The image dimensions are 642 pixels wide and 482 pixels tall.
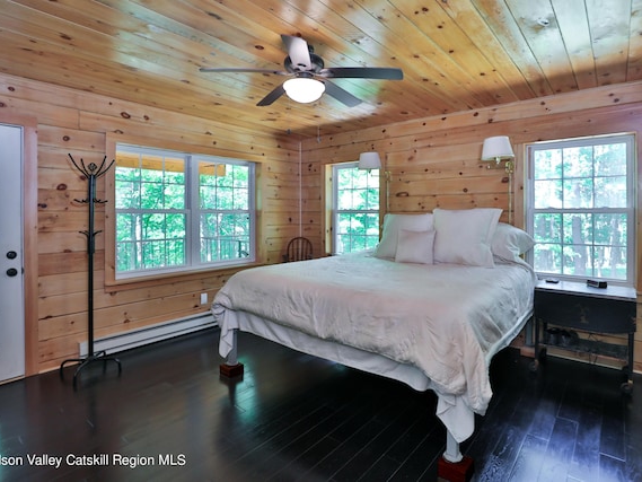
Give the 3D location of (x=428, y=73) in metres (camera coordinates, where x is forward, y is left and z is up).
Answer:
(2.76, -0.82, 1.26)

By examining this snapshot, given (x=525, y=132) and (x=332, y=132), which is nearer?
(x=525, y=132)

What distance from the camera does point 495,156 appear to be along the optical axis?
3.21 m

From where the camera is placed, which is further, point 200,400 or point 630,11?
point 200,400

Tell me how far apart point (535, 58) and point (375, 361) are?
7.52ft

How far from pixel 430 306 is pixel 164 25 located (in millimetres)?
2115

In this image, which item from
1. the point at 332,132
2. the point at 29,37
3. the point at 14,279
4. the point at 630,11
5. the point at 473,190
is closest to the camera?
the point at 630,11

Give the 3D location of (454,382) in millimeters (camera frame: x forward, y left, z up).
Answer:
(1657, -610, -644)

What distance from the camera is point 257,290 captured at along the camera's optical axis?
104 inches

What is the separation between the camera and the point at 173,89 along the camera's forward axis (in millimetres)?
3190

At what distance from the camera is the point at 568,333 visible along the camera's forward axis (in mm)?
2996

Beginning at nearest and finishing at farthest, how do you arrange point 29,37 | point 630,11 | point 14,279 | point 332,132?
point 630,11 → point 29,37 → point 14,279 → point 332,132

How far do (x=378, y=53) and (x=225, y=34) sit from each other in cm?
97

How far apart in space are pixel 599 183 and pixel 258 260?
3680 mm

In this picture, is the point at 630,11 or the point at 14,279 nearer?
the point at 630,11

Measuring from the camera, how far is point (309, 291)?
2.32 metres

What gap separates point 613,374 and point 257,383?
2.79 metres

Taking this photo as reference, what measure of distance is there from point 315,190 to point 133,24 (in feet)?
10.5

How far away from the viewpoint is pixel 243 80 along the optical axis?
2.95 meters

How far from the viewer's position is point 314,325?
2236 mm

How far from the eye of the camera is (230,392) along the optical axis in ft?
8.68

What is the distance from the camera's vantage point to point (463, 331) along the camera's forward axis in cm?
168

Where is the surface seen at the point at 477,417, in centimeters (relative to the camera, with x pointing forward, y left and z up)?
(225, -98, -110)
